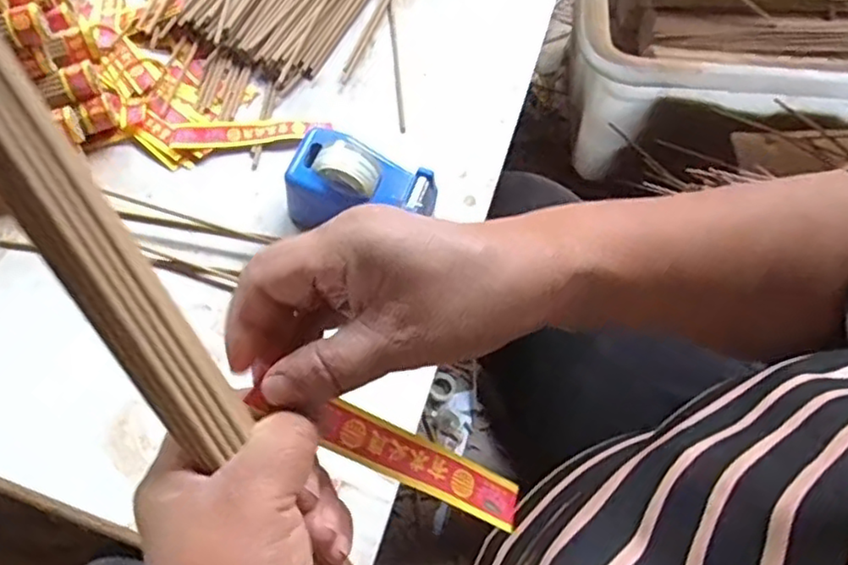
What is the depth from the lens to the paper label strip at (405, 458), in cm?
27.2
